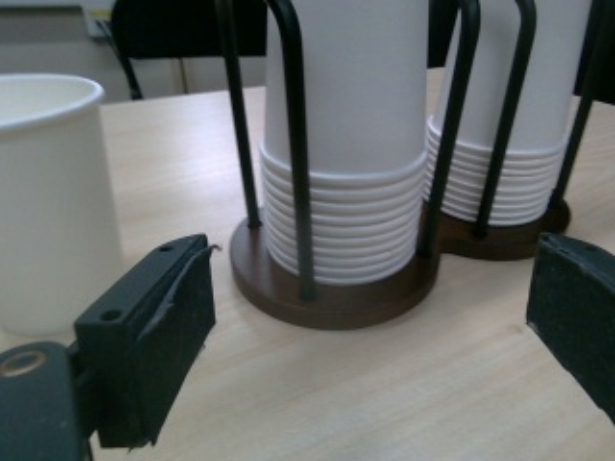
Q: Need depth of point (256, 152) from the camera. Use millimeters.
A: 349 mm
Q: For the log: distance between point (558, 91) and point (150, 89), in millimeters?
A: 1464 mm
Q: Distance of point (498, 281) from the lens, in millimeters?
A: 204 mm
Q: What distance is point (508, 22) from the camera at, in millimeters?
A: 179 mm
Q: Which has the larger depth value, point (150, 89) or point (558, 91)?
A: point (150, 89)
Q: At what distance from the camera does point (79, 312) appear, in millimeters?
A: 180 mm
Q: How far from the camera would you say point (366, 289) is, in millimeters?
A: 185 mm
